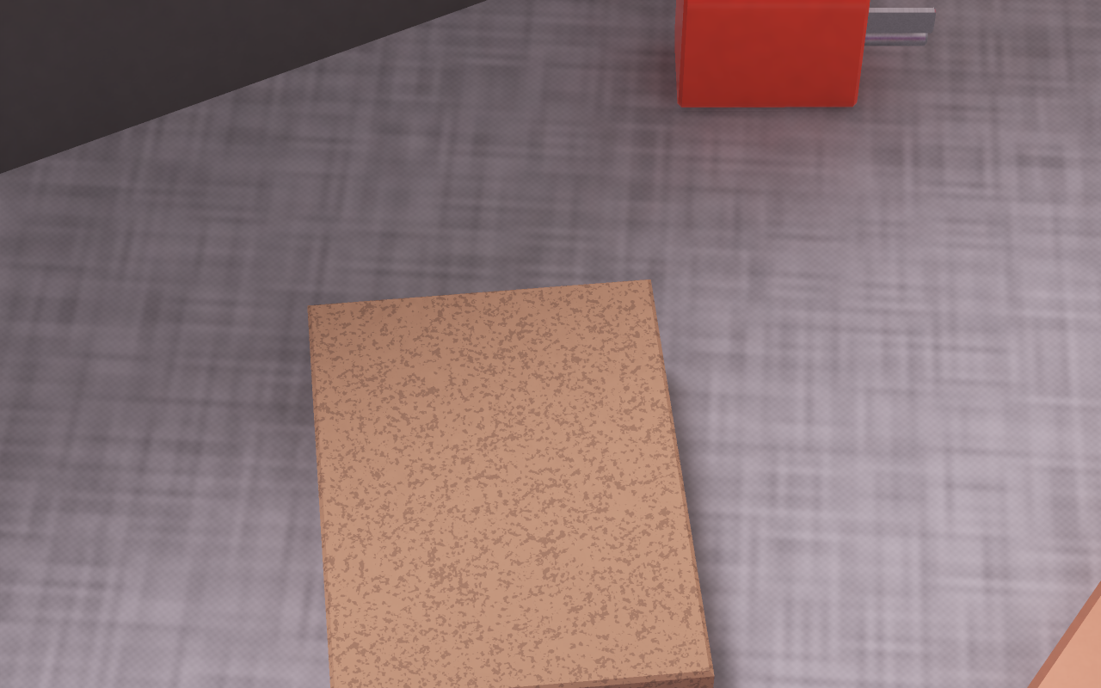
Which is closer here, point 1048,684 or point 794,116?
point 1048,684

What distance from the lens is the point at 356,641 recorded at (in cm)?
50.5

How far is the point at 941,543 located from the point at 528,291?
96 mm

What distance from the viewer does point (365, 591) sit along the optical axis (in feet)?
1.678

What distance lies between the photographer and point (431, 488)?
0.526m

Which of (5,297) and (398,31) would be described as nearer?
(5,297)

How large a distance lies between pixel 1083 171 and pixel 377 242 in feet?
0.510

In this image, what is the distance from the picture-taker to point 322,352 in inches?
21.50

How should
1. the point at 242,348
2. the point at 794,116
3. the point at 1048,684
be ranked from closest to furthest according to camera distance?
the point at 1048,684 < the point at 242,348 < the point at 794,116

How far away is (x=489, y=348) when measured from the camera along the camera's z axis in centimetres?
54.7

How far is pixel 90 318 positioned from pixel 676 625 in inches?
6.01

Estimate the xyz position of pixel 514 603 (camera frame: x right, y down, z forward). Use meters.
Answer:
(-0.007, 0.048, 0.510)

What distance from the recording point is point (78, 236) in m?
0.597

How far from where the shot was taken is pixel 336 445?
53.2 cm

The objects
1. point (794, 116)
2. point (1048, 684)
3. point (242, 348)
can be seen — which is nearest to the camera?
point (1048, 684)

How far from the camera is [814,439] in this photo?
0.564 metres

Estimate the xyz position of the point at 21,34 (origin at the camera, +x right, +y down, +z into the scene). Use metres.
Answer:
(-0.111, -0.065, 0.582)

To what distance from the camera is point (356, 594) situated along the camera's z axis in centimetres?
51.1

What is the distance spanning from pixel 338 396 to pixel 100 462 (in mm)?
56

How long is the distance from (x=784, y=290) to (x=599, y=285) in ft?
0.166

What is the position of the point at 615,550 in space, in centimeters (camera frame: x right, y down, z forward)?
(1.2, 3.8, 51.7)

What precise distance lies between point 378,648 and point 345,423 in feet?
0.169
